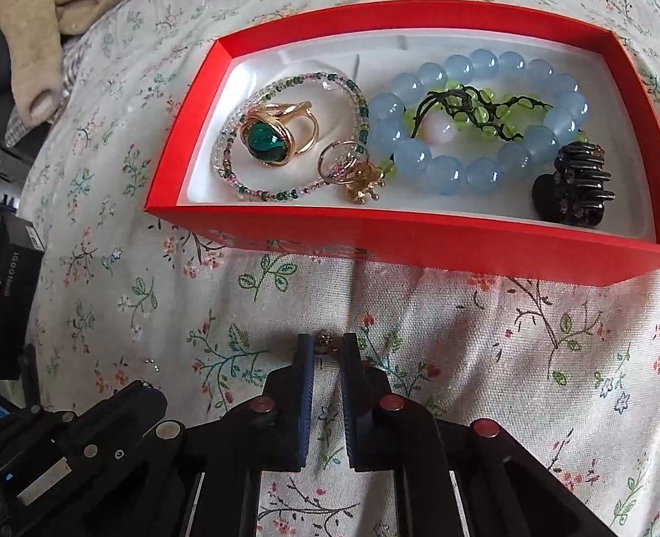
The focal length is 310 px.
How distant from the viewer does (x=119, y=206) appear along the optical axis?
7.06 inches

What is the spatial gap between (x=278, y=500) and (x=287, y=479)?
0.042 feet

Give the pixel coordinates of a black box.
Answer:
[5, 292]

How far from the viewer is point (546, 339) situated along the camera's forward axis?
0.10m

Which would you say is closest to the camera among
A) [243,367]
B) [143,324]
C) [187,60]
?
[243,367]

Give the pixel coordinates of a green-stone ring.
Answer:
(269, 139)

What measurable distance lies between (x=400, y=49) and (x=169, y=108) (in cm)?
17.6

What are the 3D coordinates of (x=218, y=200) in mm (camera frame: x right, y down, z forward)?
(-43, -26, 113)

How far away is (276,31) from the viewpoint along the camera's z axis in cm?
10.8

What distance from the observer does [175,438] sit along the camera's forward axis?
0.205 ft

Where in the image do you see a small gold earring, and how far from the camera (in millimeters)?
(324, 339), 128 millimeters

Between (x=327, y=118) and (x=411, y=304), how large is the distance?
0.08 m

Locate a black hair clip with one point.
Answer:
[574,187]

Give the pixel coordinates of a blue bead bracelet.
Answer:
(476, 122)

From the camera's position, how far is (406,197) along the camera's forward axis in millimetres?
91

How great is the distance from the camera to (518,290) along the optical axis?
0.337 feet

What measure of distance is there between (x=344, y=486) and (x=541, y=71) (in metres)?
0.18

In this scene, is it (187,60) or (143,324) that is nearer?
(143,324)

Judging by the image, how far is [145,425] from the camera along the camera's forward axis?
11.2 cm

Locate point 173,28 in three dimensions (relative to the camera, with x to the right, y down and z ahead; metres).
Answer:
(-0.196, -0.299, 0.262)

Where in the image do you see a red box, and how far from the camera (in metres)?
[417,239], 0.084 metres

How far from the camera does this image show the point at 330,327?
128 millimetres

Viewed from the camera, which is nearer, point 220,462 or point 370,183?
point 220,462
